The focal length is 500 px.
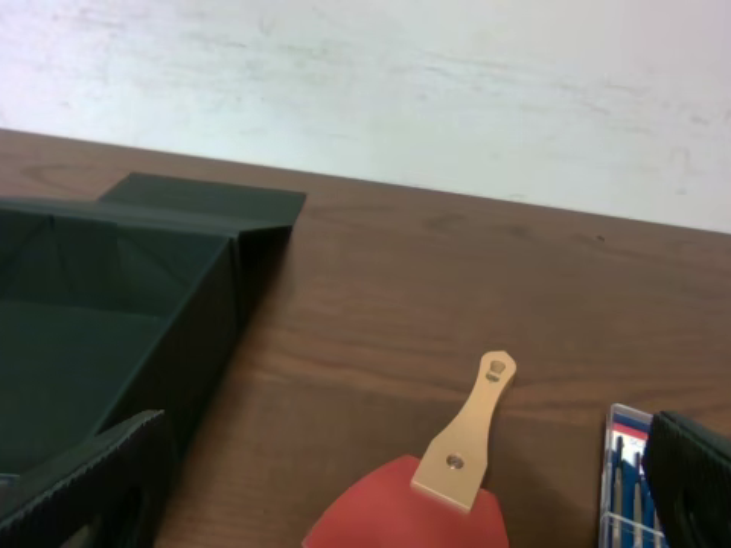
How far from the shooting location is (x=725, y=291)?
46.8 centimetres

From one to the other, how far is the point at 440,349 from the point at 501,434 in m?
0.083

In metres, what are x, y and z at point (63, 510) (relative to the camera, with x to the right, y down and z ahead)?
(-0.041, 0.033, 0.071)

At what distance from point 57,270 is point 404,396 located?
25.5 cm

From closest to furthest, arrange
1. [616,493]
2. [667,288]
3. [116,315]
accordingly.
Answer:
1. [616,493]
2. [116,315]
3. [667,288]

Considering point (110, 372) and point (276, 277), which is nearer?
point (110, 372)

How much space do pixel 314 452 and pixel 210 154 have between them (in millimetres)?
456

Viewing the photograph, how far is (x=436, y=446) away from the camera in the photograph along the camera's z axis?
281mm

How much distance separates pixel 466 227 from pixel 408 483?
330mm

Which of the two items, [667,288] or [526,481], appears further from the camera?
[667,288]

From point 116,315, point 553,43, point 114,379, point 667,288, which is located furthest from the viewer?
point 553,43

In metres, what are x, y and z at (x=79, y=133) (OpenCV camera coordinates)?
(-0.356, -0.177, 0.645)

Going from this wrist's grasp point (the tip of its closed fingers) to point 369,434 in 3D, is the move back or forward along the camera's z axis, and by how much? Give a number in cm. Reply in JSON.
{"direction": "forward", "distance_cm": 20.6}

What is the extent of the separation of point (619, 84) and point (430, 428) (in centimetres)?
43.0

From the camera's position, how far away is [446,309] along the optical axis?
411mm

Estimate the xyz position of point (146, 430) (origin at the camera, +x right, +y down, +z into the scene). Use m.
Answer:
(-0.039, 0.028, 0.091)

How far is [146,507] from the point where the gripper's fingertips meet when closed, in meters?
0.047

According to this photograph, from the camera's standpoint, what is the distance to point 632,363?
371 millimetres

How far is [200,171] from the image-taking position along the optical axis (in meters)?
0.603

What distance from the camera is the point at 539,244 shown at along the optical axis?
51.9 cm

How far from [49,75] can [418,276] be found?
1.664ft

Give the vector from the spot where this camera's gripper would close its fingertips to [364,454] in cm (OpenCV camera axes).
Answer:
(-0.7, 7.1, 19.5)

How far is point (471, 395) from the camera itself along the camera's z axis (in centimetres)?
32.6

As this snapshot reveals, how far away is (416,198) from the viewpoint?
0.590m

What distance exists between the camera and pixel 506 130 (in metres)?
0.555

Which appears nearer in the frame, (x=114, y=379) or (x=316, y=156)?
(x=114, y=379)

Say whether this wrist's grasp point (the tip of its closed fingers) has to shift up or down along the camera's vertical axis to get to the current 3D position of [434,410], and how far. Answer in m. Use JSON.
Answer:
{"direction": "down", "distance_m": 0.054}
